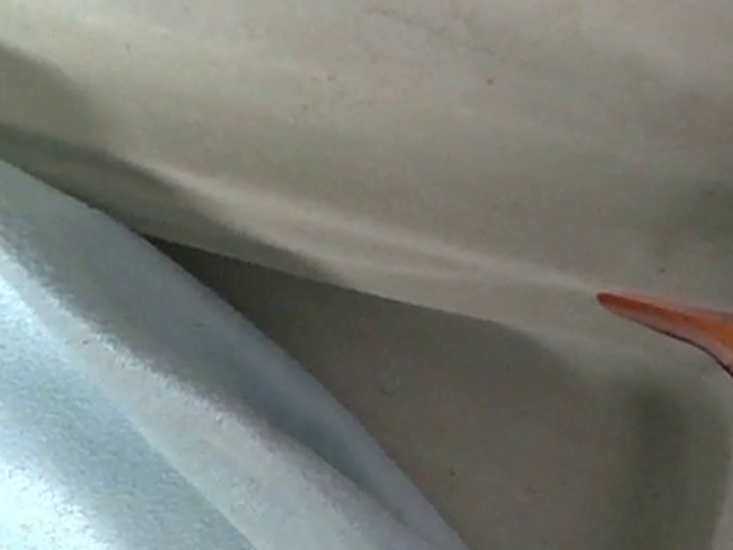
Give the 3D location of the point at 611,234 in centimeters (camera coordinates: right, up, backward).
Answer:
(2.6, 0.4, -9.1)

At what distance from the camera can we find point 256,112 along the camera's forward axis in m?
0.097

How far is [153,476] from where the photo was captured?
0.102 m

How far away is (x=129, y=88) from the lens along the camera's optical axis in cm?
10.1

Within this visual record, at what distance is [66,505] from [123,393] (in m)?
0.018

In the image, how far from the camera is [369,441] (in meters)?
0.098

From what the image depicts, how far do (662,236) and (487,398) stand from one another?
27mm

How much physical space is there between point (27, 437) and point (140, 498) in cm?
1.6

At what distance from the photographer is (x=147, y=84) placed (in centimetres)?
10.0

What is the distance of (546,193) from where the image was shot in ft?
0.300

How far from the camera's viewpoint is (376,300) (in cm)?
10.3

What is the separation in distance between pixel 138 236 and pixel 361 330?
28 millimetres

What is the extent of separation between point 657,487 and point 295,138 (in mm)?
57

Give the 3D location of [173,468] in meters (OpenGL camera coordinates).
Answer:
(-0.023, -0.023, -0.102)

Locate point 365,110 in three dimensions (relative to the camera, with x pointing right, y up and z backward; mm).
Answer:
(0, 17, -94)

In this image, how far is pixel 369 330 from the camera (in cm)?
10.4

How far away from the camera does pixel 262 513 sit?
94 mm
